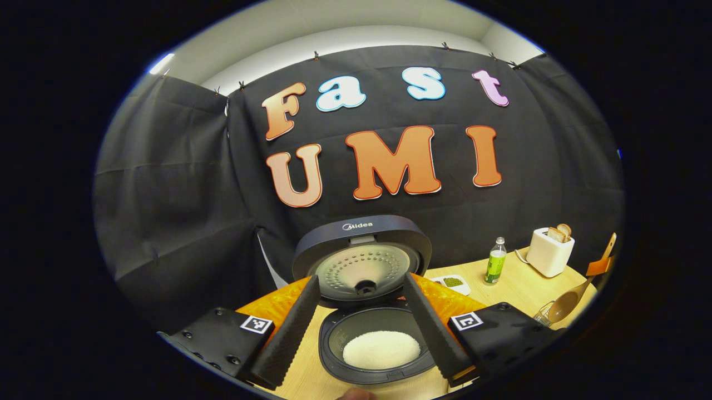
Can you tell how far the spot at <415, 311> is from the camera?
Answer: About 0.100 metres from the camera.
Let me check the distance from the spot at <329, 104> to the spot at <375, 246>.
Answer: Approximately 0.732 metres.
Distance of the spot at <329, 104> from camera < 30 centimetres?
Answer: no
